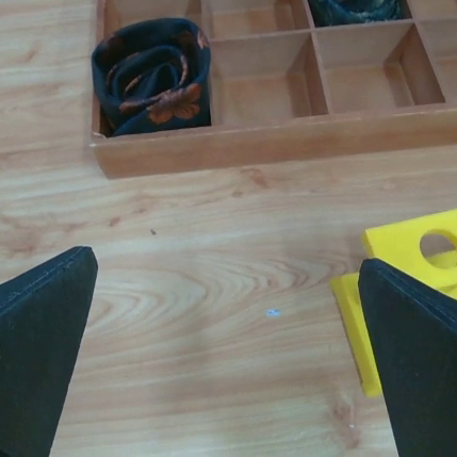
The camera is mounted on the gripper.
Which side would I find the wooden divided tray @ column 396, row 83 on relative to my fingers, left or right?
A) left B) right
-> B
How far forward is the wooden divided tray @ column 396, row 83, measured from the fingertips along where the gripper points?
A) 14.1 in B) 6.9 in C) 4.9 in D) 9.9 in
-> D
